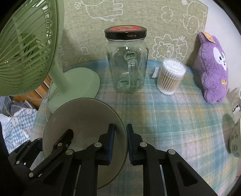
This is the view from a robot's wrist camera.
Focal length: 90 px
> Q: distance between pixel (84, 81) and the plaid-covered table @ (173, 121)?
Close to 22.7 cm.
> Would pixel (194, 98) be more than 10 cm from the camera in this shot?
yep
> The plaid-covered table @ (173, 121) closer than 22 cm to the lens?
yep
